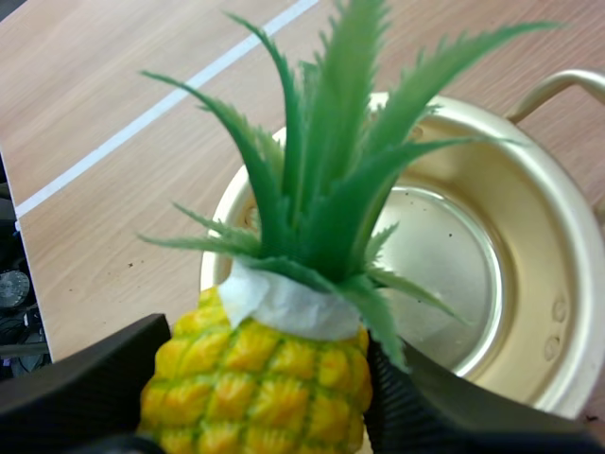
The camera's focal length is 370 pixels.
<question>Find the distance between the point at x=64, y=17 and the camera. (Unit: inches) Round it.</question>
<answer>14 in</answer>
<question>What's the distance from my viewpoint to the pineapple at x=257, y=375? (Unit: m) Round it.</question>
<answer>0.08 m</answer>
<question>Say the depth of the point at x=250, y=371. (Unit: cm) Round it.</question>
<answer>8 cm</answer>
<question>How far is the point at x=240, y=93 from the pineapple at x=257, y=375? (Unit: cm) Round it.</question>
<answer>25 cm</answer>
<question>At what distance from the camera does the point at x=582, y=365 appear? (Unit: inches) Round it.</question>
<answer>5 in</answer>
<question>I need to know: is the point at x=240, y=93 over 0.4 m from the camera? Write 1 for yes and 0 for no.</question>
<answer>0</answer>
